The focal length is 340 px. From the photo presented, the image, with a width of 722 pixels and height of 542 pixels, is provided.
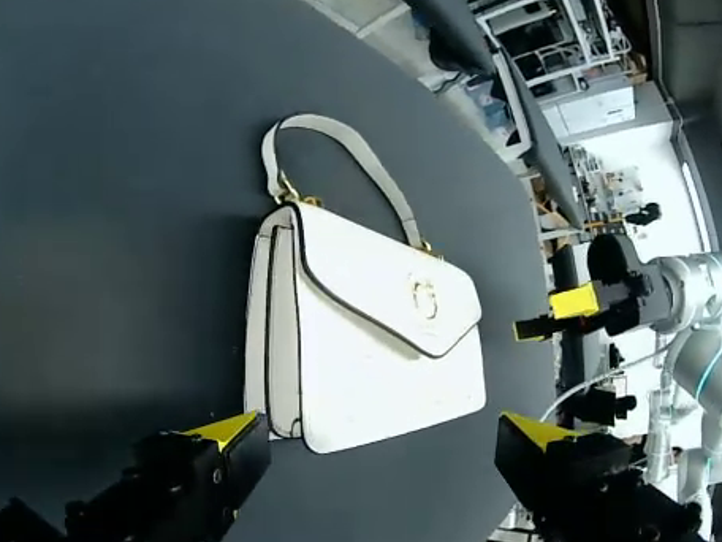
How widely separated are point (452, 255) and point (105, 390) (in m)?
0.371

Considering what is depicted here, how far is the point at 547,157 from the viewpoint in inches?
54.96

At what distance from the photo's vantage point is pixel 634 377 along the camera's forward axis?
127.60 inches

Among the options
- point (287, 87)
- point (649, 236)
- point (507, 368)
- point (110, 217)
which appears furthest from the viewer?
point (649, 236)

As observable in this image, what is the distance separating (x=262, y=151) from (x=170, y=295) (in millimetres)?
121

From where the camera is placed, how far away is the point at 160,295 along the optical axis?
159 mm

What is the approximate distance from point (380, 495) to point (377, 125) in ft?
1.180

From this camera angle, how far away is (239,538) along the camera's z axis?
14.8 cm

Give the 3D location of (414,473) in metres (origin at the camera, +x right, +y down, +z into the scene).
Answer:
(0.048, 0.189, 0.272)

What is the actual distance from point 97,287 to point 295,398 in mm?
118

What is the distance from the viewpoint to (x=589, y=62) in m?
2.733

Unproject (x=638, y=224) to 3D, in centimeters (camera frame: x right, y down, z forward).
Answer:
(408.3, -81.9, 368.6)

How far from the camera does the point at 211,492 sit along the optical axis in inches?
2.48

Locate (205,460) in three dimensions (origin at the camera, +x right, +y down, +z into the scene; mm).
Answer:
(-38, 44, 64)

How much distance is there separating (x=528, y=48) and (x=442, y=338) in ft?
13.618

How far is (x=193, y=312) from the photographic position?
0.171m

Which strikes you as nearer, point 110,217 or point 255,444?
point 255,444

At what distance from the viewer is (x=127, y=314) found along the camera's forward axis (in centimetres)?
14.3

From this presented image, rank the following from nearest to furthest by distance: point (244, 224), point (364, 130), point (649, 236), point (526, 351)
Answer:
point (244, 224) < point (364, 130) < point (526, 351) < point (649, 236)

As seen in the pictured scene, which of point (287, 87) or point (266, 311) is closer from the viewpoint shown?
point (266, 311)

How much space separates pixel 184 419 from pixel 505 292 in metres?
0.499

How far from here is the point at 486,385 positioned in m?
0.408

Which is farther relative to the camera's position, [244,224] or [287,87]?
[287,87]
